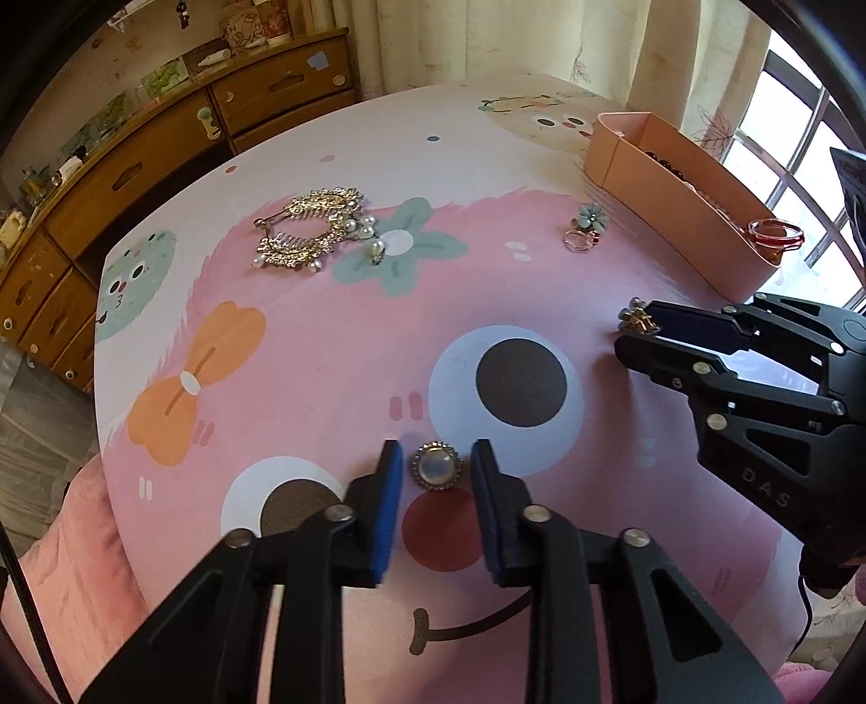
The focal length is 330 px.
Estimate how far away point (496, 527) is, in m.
0.07
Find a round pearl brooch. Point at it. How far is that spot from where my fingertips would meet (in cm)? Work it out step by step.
Where the fingertips would meet: at (430, 454), depth: about 13.1 cm
Round pearl brooch: at (435, 465), depth: about 12.5 cm
Ahead = object depth - fingertip depth = 12.5 - 13.1 = -0.6 cm
Right of the fingertips: about 0.2 cm
Down from the fingertips: about 0.3 cm
Distance = sqrt(ahead^2 + right^2 + down^2) = sqrt((-0.6)^2 + 0.2^2 + 0.3^2) = 0.7 cm
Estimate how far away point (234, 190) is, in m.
0.22
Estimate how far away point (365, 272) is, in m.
0.17
